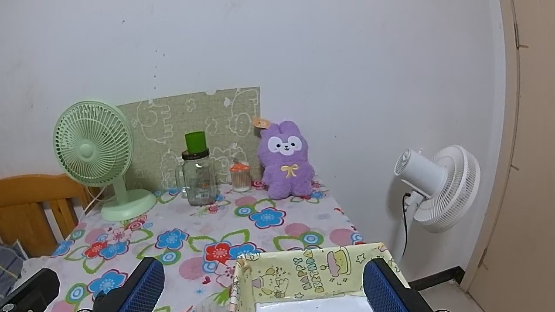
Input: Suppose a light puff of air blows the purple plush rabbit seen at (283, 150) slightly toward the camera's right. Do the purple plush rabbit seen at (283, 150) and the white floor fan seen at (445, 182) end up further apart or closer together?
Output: closer together
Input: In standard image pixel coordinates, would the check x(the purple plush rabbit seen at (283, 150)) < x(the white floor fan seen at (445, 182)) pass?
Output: yes
